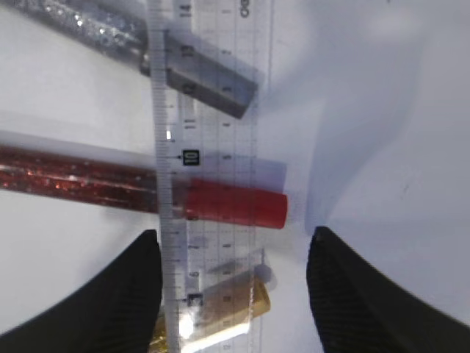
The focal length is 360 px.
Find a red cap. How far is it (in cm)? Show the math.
Pixel: (235, 207)
Edges: (186, 198), (287, 209)
Size in the image = √((287 - 186)² + (209 - 198)²) = 102 px
True size ≈ 3.3 cm
Depth = focal length · true size / size in the image = 360 · 3.3 / 102 = 11.6 cm
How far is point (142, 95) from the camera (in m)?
0.116
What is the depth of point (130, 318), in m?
0.088
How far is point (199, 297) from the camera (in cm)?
12.5
